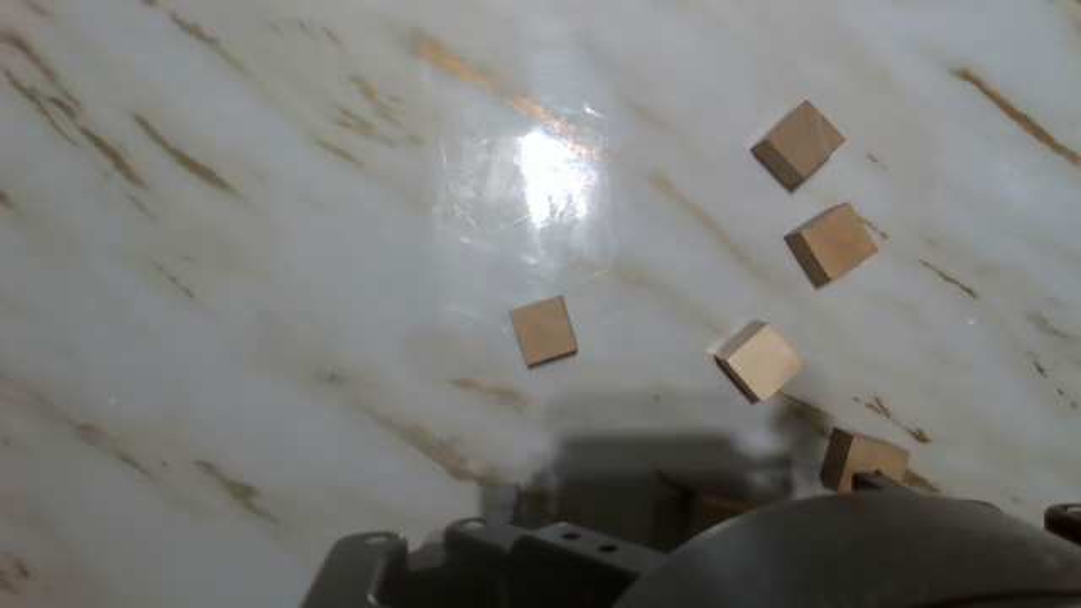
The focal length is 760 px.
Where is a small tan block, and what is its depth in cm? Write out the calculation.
Location: (546, 340)
Endpoints: (535, 303), (552, 358)
Span in the image = sqrt((552 - 535)^2 + (358 - 303)^2) = 58 px
True span ≈ 3.0 cm
Depth = focal length * true span / span in the image = 760 * 3.0 / 58 = 39.3 cm
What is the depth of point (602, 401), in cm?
42.6
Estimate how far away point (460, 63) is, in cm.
42.1
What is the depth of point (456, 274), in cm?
42.4
